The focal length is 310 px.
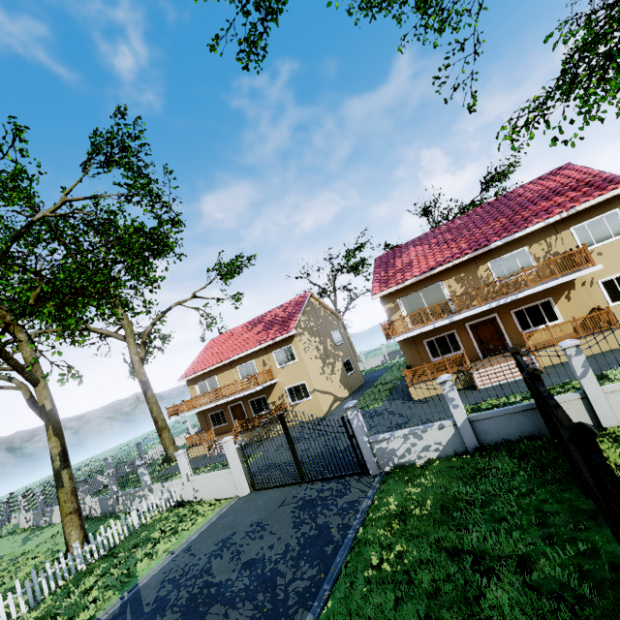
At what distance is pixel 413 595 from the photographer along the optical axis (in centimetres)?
541

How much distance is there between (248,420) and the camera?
78.4 feet

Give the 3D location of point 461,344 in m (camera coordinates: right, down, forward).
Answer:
(9.09, 2.06, 18.58)

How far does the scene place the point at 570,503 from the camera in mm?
5988

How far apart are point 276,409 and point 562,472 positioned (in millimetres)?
18913

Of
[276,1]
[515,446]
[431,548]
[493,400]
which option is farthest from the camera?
[276,1]

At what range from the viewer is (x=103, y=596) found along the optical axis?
978 centimetres

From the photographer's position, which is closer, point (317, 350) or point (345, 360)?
point (317, 350)

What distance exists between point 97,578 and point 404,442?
1151cm

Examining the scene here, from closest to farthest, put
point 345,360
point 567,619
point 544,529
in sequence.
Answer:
point 567,619
point 544,529
point 345,360

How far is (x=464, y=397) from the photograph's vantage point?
49.9 ft

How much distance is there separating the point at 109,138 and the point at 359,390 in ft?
83.1

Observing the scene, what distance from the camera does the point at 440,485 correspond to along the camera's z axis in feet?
27.1

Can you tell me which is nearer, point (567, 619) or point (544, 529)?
point (567, 619)

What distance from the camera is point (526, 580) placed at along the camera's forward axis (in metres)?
4.92

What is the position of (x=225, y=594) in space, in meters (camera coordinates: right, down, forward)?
(-2.06, 6.93, 7.55)

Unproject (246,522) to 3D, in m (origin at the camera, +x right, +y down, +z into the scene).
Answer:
(-2.22, 7.44, 10.85)

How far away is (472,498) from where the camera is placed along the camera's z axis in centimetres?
727

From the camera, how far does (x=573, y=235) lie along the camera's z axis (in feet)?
52.5

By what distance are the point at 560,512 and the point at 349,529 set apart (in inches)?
191

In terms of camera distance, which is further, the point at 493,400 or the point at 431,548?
the point at 493,400

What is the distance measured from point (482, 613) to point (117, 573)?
11.7 m

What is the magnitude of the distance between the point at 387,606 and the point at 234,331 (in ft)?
90.5
